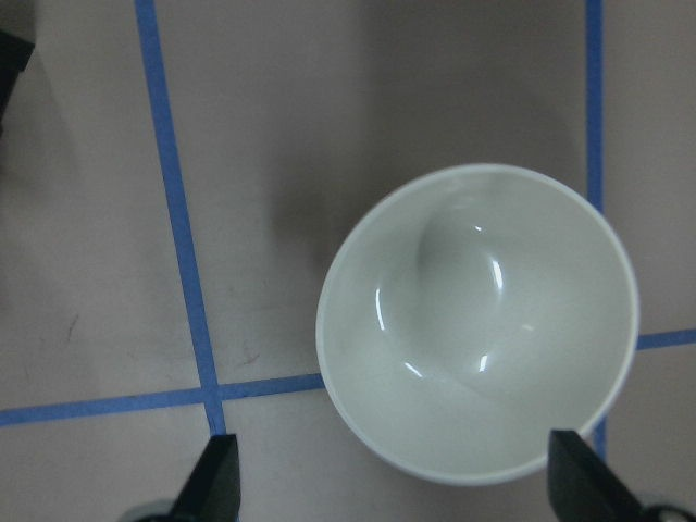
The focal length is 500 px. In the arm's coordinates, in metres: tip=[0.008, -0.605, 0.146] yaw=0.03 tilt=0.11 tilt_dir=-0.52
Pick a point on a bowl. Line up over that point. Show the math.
Bowl: at (476, 314)
Spot straight below the gripper: (352, 321)
Offset right in the picture ≈ 0.075 m
Offset up in the picture ≈ 0.001 m
Picture right, in the arm's axes = (cos(yaw), sin(yaw)) = (cos(0.03), sin(0.03)) = (1.000, 0.030)
Picture up, in the arm's axes = (-sin(yaw), cos(yaw)) = (-0.030, 1.000)
Move = offset right * picture right + offset up * picture up = 0.075 * (1.000, 0.030) + 0.001 * (-0.030, 1.000) = (0.075, 0.003) m
New position = tip + move = (0.008, -0.605) + (0.075, 0.003) = (0.083, -0.602) m
Distance to move = sqrt(0.075^2 + 0.003^2) = 0.075 m
Already lined up (within 0.02 m)? 0.075 >= 0.02, so no
